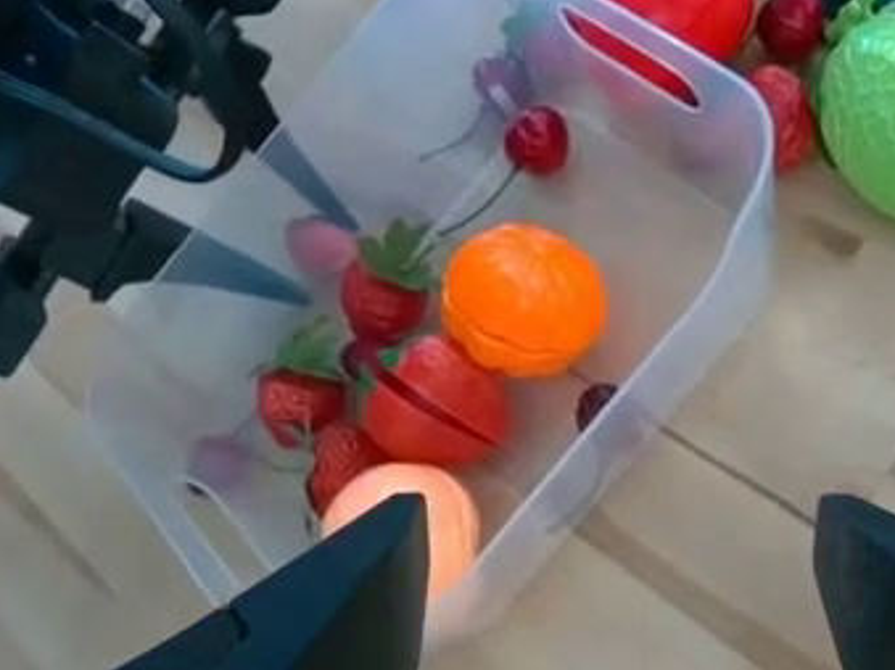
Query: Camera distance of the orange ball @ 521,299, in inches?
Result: About 10 inches.
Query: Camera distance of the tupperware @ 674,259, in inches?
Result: About 12 inches.
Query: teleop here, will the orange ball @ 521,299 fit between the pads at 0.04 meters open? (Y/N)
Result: N.
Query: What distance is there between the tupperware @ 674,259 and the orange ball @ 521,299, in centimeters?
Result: It comes to 6 centimeters.
